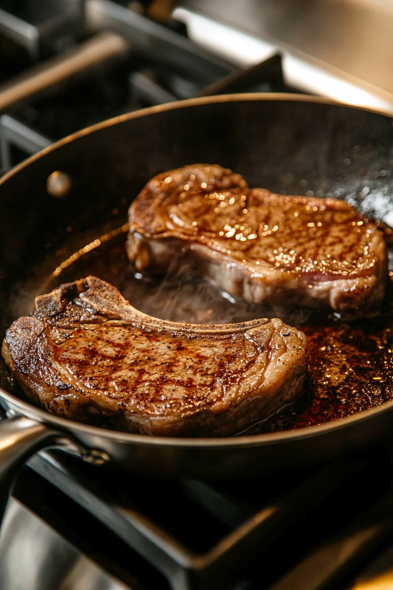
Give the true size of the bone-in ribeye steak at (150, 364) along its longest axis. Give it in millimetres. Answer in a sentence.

It's about 165 millimeters long.

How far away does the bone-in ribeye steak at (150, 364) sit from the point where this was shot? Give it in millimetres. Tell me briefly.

Somewhere near 497 millimeters.

